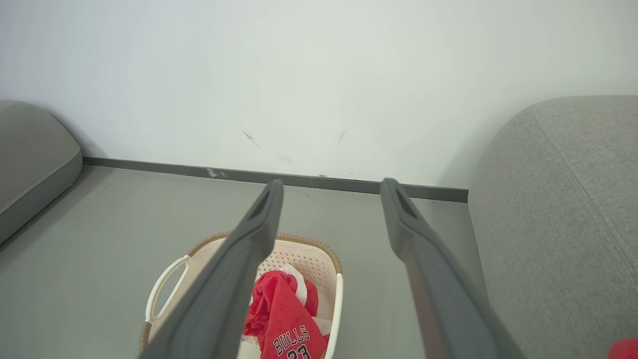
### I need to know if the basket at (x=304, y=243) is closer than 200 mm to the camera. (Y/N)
N

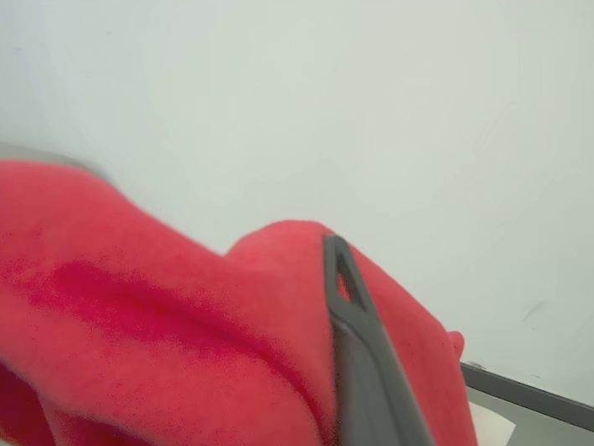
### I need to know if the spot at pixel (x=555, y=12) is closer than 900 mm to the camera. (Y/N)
Y

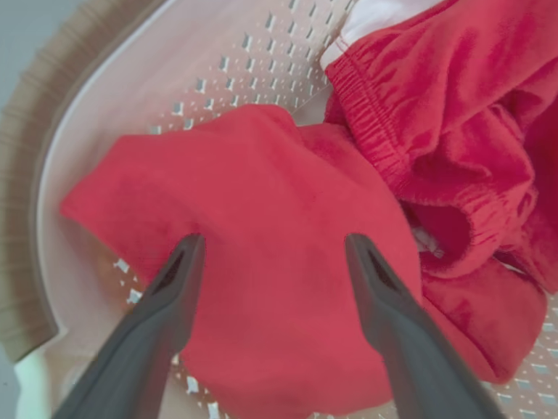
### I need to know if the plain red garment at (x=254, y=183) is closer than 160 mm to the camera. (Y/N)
Y

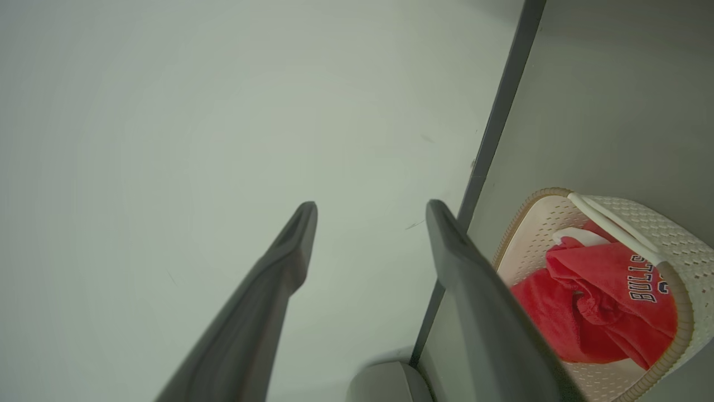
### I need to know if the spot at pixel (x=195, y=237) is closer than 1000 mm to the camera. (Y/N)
Y

